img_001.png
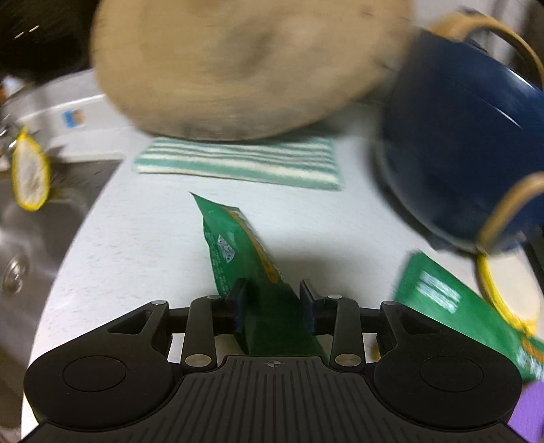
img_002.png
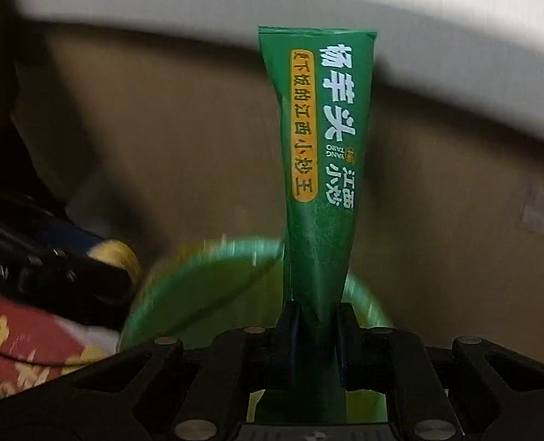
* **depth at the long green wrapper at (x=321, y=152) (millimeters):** 128
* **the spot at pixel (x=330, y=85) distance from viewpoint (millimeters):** 126
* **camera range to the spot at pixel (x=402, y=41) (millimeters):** 194
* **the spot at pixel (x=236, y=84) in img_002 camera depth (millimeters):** 307
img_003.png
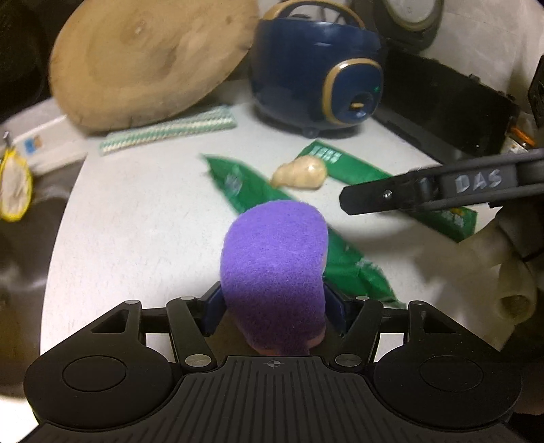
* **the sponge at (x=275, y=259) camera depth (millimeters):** 134
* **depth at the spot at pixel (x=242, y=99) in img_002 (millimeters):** 316
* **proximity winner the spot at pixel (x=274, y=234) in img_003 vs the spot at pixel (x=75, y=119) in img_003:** spot at pixel (x=274, y=234) in img_003
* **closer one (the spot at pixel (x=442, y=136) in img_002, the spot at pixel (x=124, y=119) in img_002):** spot at pixel (x=442, y=136) in img_002
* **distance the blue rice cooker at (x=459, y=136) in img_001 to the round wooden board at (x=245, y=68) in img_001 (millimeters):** 211
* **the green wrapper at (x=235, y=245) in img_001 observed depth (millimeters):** 167
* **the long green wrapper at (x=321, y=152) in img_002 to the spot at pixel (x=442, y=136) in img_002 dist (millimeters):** 154
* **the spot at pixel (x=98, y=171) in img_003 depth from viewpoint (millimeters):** 303
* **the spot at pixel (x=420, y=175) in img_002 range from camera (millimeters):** 279
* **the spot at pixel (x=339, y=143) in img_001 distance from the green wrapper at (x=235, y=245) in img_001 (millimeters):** 237
